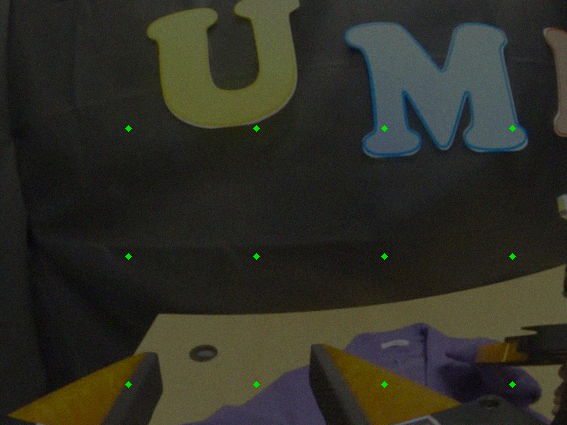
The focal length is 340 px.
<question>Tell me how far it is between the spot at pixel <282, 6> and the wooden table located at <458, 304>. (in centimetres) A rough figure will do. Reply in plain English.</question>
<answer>Between the spot at pixel <282, 6> and the wooden table located at <458, 304>, the distance is 88 cm.</answer>
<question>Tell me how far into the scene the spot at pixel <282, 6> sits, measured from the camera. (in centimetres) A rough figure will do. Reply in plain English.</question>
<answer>The spot at pixel <282, 6> has a depth from the camera of 61 cm.</answer>
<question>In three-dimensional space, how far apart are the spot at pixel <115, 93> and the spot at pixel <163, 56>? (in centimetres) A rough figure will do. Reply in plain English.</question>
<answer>From the spot at pixel <115, 93> to the spot at pixel <163, 56> it is 16 cm.</answer>
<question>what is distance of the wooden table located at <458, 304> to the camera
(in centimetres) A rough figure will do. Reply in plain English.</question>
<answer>In camera coordinates, the wooden table located at <458, 304> has a depth of 70 cm.</answer>
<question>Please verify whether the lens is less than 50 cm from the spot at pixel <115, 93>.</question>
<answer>No.</answer>
